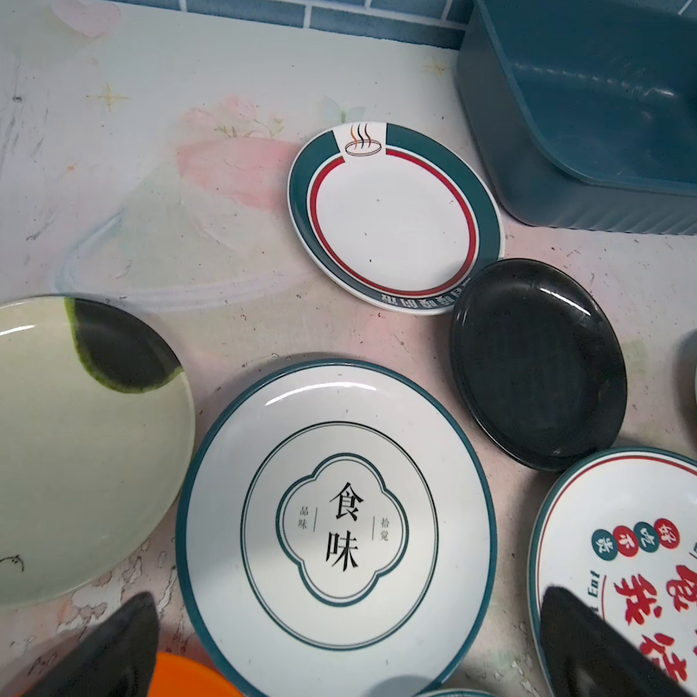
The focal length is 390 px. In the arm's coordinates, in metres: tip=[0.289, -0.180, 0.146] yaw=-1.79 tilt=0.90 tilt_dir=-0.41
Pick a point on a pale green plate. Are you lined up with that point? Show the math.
Pale green plate: at (10, 446)
Spot straight below the gripper: (282, 584)
Offset right in the image ≈ -0.152 m
Offset up in the image ≈ 0.066 m
Image right, in the arm's axes = (cos(yaw), sin(yaw)) = (cos(-1.79), sin(-1.79)) = (-0.217, -0.976)
Image up, in the arm's axes = (-sin(yaw), cos(yaw)) = (0.976, -0.217)
Move = offset right × image right + offset up × image up = -0.152 × (-0.217, -0.976) + 0.066 × (0.976, -0.217) = (0.097, 0.134) m
Goal = tip + move = (0.289, -0.180) + (0.097, 0.134) = (0.386, -0.046) m
Length of the move = √(0.097² + 0.134²) = 0.165 m
Lined up (within 0.02 m)? 0.165 ≥ 0.02, so no
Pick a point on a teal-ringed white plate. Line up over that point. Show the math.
Teal-ringed white plate: at (335, 530)
Spot straight below the gripper: (282, 584)
Offset right in the image ≈ 0.029 m
Offset up in the image ≈ 0.027 m
Image right, in the arm's axes = (cos(yaw), sin(yaw)) = (cos(-1.79), sin(-1.79)) = (-0.217, -0.976)
Image up, in the arm's axes = (-sin(yaw), cos(yaw)) = (0.976, -0.217)
Move = offset right × image right + offset up × image up = 0.029 × (-0.217, -0.976) + 0.027 × (0.976, -0.217) = (0.020, -0.034) m
Goal = tip + move = (0.289, -0.180) + (0.020, -0.034) = (0.309, -0.214) m
Length of the move = √(0.020² + (-0.034)²) = 0.039 m
Lined up before moving (within 0.02 m)? 0.039 ≥ 0.02, so no
